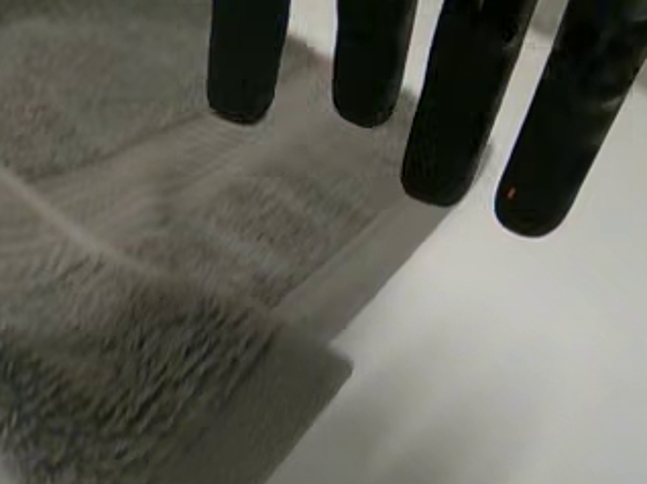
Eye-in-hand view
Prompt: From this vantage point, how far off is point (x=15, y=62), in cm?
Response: Around 31.5 centimeters.

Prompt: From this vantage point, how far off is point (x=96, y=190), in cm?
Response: Around 28.3 centimeters.

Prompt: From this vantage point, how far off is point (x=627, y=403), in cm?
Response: Around 29.1 centimeters.

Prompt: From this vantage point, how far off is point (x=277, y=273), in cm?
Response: Around 28.4 centimeters.

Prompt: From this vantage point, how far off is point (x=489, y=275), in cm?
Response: Around 32.9 centimeters.

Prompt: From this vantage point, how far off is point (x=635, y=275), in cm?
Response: Around 37.6 centimeters.

